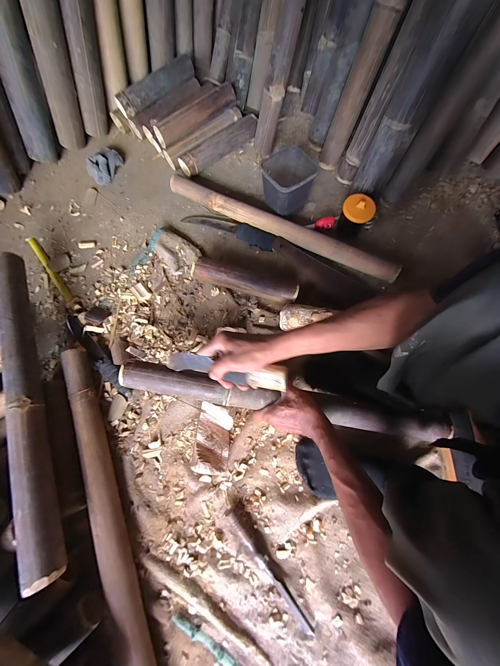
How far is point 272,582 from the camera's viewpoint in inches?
17.98

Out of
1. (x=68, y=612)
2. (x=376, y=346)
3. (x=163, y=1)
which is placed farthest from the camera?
(x=163, y=1)

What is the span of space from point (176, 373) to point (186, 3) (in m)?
1.11

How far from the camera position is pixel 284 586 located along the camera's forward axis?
1.474 feet

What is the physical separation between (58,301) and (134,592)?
2.149ft

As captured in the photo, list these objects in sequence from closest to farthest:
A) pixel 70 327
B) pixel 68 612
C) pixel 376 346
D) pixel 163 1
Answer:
pixel 376 346
pixel 68 612
pixel 70 327
pixel 163 1

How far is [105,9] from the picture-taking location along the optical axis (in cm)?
61.6

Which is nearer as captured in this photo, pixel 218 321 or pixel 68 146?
pixel 218 321

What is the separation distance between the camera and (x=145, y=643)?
41.2cm

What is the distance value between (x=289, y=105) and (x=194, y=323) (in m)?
0.79

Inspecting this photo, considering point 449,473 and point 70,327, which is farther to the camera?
point 70,327

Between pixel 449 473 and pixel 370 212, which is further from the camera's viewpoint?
pixel 370 212

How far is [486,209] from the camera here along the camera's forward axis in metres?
0.68

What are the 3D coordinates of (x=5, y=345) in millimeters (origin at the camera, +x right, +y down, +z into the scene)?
(-486, 25, 484)

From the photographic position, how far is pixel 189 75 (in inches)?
29.87

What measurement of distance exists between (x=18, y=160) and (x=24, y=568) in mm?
1001

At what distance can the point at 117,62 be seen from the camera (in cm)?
70.0

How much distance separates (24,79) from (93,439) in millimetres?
884

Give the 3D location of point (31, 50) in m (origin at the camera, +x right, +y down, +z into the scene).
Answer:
(-0.519, -0.669, 0.578)

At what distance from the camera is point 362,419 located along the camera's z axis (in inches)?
18.81

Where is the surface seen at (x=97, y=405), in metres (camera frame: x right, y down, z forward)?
(-0.335, 0.159, 0.536)

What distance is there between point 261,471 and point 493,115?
40.80 inches

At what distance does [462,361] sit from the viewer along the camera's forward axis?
0.22m
